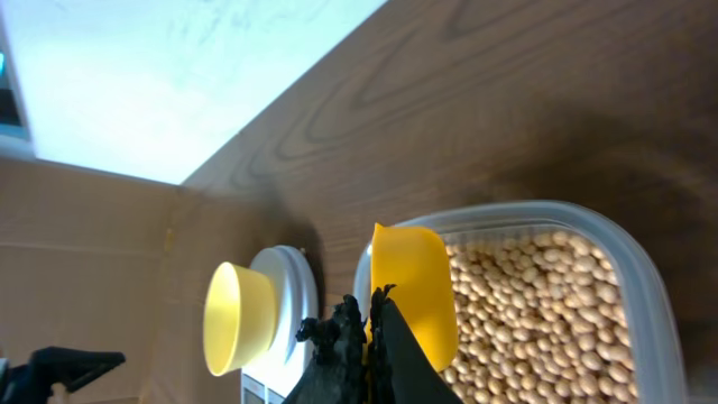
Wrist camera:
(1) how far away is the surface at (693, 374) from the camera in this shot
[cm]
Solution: around 16.1 centimetres
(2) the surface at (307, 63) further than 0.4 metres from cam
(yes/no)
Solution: yes
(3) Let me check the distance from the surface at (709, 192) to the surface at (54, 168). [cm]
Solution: around 126.2 centimetres
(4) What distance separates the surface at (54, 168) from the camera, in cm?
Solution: around 96.7 centimetres
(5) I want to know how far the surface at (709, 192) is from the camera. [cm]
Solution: around 16.7 centimetres
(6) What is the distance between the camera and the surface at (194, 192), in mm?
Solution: around 947 millimetres
